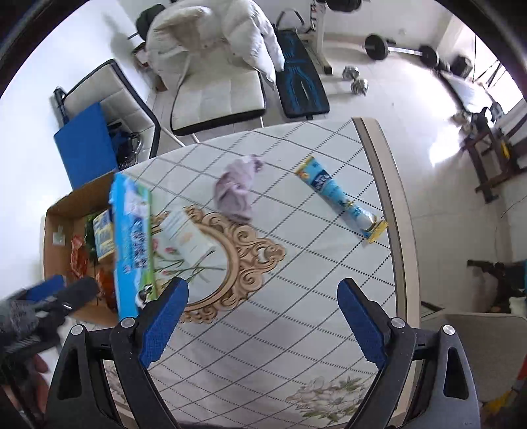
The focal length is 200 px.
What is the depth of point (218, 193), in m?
0.317
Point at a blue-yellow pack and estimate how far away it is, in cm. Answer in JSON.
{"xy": [102, 234], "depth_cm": 31.1}
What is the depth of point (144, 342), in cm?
6.2
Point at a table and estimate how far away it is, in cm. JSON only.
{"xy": [382, 185], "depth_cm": 31.7}
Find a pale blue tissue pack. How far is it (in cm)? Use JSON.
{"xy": [188, 236], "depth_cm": 34.1}
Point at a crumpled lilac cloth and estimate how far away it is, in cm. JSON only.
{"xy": [237, 188], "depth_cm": 30.5}
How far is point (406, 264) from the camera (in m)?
0.289
